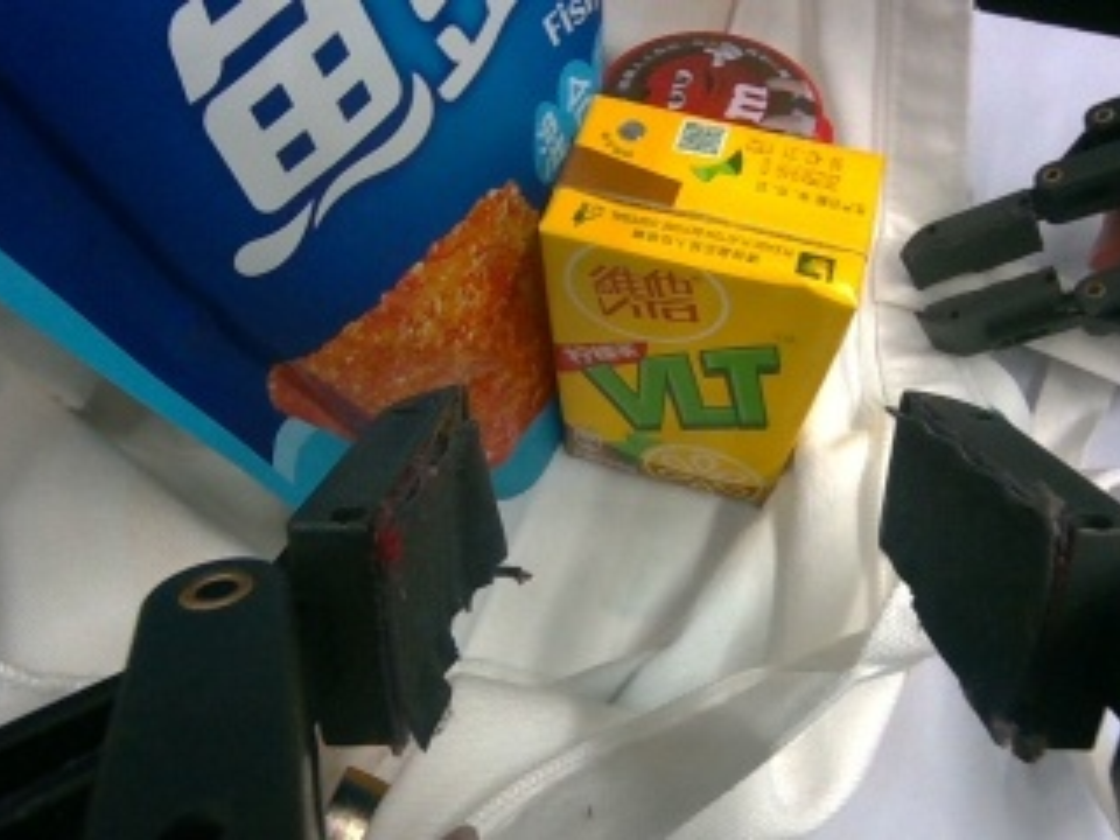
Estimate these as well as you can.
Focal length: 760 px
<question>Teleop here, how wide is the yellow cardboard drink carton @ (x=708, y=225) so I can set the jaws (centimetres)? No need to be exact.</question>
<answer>6cm</answer>
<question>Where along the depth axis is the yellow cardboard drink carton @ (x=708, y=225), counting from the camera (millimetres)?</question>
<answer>147mm</answer>
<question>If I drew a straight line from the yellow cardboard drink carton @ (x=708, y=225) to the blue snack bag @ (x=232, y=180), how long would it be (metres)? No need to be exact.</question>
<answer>0.08m</answer>
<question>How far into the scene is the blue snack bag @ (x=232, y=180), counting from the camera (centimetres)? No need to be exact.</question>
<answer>11cm</answer>
